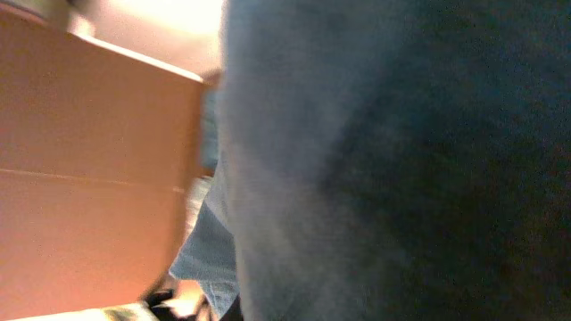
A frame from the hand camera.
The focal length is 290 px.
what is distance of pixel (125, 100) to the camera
Pixel (125, 100) sits about 61.0 centimeters away.
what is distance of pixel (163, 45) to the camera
Pixel (163, 45) sits about 83.5 centimeters away.
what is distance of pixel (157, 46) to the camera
Pixel (157, 46) sits about 84.4 centimeters away.
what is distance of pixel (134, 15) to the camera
Pixel (134, 15) sits about 73.0 centimeters away.
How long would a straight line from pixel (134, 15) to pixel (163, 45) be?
About 11.6 centimeters apart.
